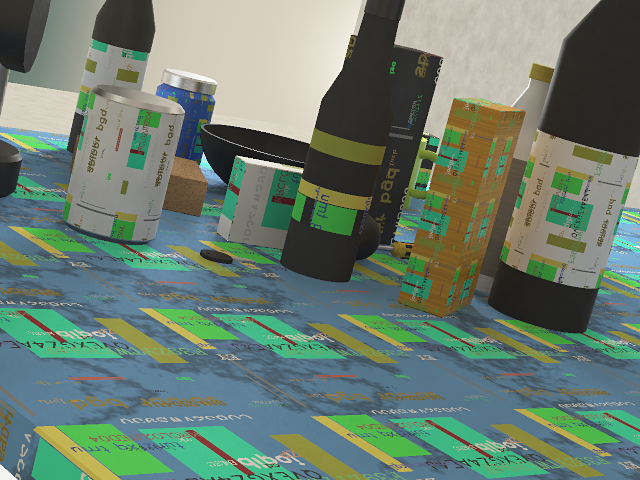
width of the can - 0.073 meters
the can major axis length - 0.121 meters
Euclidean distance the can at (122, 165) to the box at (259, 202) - 0.163 meters
